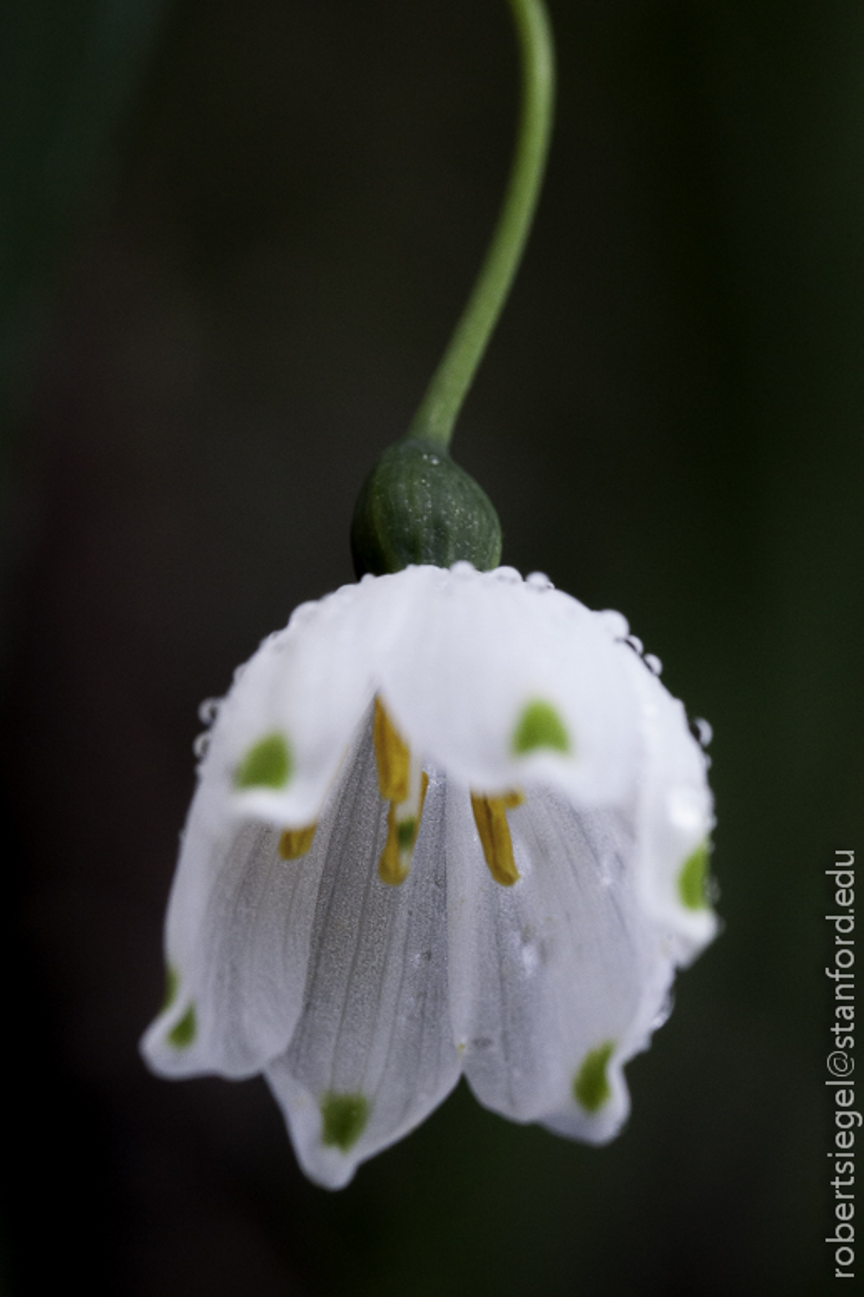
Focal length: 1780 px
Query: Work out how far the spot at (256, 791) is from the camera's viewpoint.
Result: Roughly 4.4 centimetres.
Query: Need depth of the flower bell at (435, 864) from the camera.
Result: Roughly 5.6 centimetres.
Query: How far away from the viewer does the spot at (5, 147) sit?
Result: Roughly 6.4 centimetres.
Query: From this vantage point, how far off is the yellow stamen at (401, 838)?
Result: Roughly 5.1 centimetres.
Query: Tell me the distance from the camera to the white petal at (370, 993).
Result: Roughly 5.4 centimetres.
